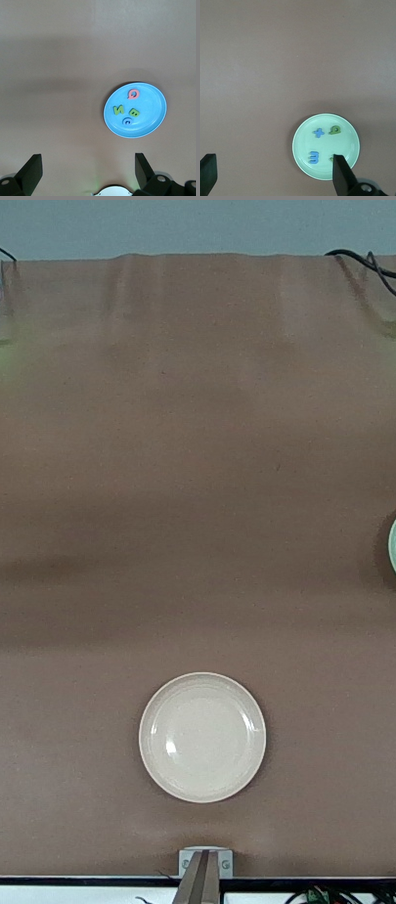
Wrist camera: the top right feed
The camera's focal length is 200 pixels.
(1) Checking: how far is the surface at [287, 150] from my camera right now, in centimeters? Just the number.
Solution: 62.2
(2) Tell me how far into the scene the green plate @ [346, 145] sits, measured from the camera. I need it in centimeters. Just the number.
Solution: 62.0
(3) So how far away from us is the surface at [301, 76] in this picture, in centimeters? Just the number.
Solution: 61.7
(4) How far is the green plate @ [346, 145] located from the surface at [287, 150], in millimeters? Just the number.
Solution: 185
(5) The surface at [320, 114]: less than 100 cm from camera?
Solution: Yes
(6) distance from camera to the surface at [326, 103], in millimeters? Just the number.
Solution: 622
